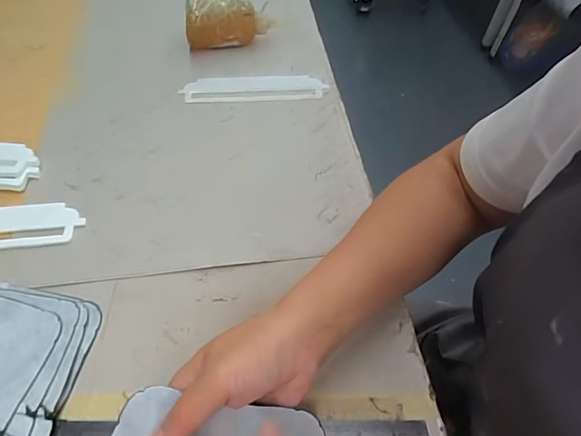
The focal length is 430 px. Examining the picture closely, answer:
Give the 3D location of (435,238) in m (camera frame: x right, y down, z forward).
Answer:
(0.114, 0.016, 0.352)

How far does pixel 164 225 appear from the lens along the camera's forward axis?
1.399ft

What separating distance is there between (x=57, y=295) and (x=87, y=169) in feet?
0.513

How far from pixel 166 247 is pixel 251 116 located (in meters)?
0.208

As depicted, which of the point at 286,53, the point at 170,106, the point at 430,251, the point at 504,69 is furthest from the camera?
the point at 504,69

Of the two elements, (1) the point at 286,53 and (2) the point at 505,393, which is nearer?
(2) the point at 505,393

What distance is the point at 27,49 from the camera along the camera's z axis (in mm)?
620

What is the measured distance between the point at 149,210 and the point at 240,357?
24.1cm

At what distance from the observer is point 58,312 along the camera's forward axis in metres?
0.361

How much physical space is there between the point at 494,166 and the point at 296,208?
188 mm

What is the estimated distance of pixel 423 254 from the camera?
0.348 m

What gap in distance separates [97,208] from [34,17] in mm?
439

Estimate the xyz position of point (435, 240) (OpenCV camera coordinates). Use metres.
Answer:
(0.114, 0.018, 0.353)

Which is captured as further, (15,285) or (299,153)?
(299,153)

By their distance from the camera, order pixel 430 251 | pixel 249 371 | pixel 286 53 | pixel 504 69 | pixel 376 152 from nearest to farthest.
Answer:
pixel 249 371
pixel 430 251
pixel 286 53
pixel 504 69
pixel 376 152

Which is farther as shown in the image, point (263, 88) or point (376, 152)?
point (376, 152)

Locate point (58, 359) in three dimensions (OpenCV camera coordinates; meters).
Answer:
(-0.188, 0.114, 0.337)

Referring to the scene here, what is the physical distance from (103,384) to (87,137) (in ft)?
0.967

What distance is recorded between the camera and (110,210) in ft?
1.425

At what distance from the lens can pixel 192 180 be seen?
460 millimetres

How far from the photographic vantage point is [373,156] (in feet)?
6.749

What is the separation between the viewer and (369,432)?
32.0cm

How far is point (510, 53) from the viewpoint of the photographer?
1.768m
